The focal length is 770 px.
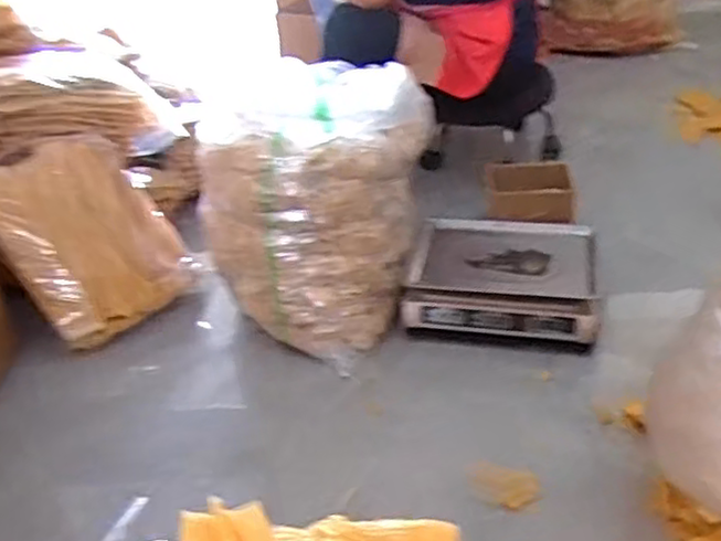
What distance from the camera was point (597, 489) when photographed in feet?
3.318

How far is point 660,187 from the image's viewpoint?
1.735 metres

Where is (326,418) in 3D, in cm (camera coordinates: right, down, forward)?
(-5.2, 22.4, 116.1)

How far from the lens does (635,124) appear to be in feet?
7.458

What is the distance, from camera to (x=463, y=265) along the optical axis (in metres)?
1.339

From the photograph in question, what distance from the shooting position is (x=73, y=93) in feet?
4.543

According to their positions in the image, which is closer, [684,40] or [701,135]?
[701,135]

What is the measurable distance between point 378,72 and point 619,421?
64.9 centimetres

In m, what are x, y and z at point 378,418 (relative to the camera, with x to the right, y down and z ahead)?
(0.027, 0.223, 1.155)

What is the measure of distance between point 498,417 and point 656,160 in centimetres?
96.3

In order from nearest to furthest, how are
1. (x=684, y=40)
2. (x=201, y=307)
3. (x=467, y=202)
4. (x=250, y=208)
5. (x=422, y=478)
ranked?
(x=422, y=478) < (x=250, y=208) < (x=201, y=307) < (x=467, y=202) < (x=684, y=40)

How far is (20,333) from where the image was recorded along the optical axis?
1.316 m

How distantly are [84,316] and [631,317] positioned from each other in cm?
99.1

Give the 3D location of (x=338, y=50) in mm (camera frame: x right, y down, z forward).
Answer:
(-43, -430, 1500)

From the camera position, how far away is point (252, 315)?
132.7 centimetres

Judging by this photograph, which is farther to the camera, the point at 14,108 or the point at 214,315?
the point at 214,315

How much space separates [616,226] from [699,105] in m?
0.634

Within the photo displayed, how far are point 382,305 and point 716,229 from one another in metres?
0.743

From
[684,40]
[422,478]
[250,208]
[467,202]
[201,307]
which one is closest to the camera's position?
[422,478]

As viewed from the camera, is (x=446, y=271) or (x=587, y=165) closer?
(x=446, y=271)

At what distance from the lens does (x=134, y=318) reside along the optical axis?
4.437ft

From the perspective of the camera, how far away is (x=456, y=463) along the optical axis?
1.079 meters

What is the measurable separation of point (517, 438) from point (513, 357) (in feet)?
0.709
